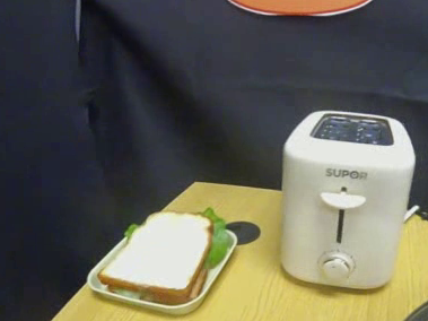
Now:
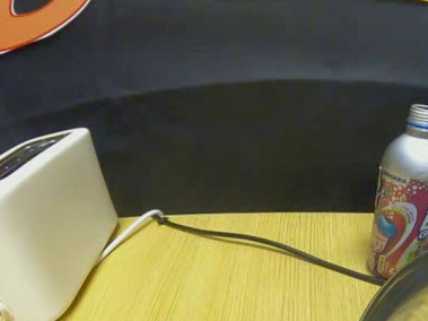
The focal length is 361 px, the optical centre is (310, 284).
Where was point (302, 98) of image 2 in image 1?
out of view
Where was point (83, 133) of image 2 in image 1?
[397, 123]
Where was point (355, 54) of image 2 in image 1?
out of view
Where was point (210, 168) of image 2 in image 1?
out of view
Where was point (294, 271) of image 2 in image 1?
out of view
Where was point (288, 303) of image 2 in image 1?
out of view
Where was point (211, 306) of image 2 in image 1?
out of view
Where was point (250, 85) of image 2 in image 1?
out of view
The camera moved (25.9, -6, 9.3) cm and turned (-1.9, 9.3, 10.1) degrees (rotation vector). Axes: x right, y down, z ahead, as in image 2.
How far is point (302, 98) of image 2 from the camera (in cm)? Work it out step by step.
Match in image 1: out of view, so can't triangulate
Depth by eye ≈ 44.9 cm
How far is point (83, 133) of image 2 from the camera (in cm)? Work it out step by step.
Match in image 1: (397, 123)
Lens distortion: too large to triangulate
Depth by eye ≈ 31.7 cm
